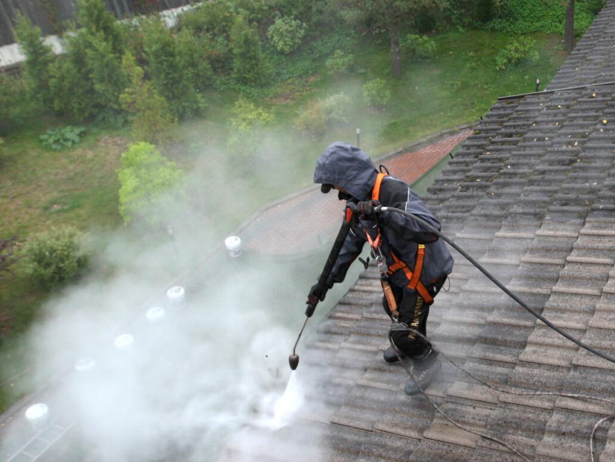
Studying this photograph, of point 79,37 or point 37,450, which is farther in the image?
point 79,37

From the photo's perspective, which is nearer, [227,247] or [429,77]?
[227,247]

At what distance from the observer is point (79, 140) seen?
1646cm

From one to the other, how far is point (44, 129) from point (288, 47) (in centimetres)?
614

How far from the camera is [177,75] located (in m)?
16.2

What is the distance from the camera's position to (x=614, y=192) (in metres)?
5.14

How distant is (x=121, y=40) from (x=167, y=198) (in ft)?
18.7

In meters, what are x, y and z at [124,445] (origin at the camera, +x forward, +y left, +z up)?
(8.57, 2.00, -2.53)

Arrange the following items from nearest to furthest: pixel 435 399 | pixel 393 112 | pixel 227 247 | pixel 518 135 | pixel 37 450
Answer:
pixel 435 399, pixel 518 135, pixel 37 450, pixel 227 247, pixel 393 112

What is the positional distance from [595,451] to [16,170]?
1471 cm

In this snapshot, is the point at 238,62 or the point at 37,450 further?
the point at 238,62

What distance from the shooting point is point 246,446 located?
453cm

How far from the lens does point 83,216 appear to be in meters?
14.2

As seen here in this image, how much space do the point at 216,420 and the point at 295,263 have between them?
4.55 meters

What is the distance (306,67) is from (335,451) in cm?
1556

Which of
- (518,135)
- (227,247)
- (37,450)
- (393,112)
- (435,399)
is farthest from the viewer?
(393,112)

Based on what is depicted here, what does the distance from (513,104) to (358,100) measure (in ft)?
30.3

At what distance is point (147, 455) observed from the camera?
26.9 ft

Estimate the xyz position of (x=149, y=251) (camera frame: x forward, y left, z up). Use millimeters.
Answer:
(12958, 2603, -367)

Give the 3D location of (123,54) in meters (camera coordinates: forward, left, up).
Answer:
(16.31, 3.81, 3.94)

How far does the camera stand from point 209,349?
981 cm

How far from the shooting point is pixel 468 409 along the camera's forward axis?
386 centimetres

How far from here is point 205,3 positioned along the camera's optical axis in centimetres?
1904
